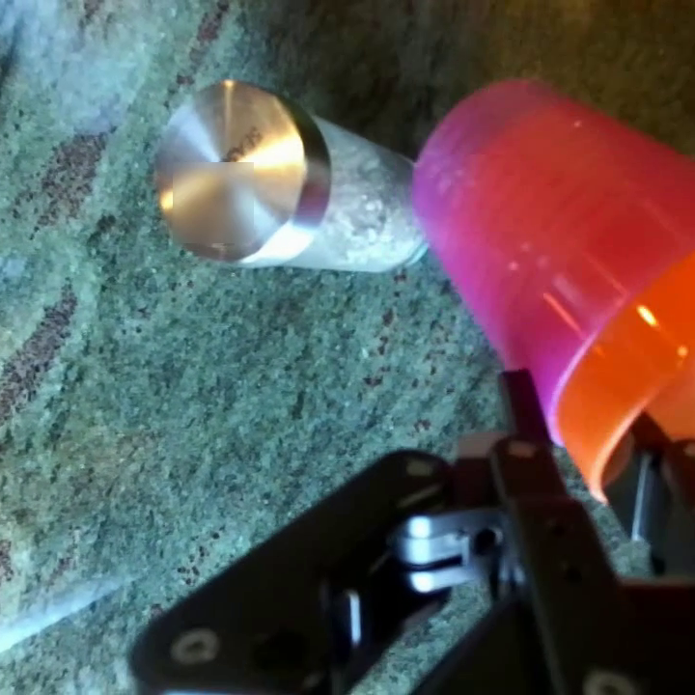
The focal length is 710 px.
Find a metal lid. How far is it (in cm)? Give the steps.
Pixel: (240, 170)
Edges: (214, 259), (270, 92)
Size in pixels = sqrt((270 - 214)**2 + (259 - 92)**2) = 176 px
Physical size ~ 4.0 cm
Distance = focal length * physical size / size in pixels = 710 * 4.0 / 176 = 16.1 cm
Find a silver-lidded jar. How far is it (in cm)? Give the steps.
Pixel: (284, 191)
Edges: (288, 265), (294, 104)
Size in pixels = sqrt((294 - 288)**2 + (265 - 104)**2) = 161 px
Physical size ~ 3.8 cm
Distance = focal length * physical size / size in pixels = 710 * 3.8 / 161 = 16.8 cm
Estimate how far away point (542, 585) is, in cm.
8.6
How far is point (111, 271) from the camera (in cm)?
30.4
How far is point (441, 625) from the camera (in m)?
0.261
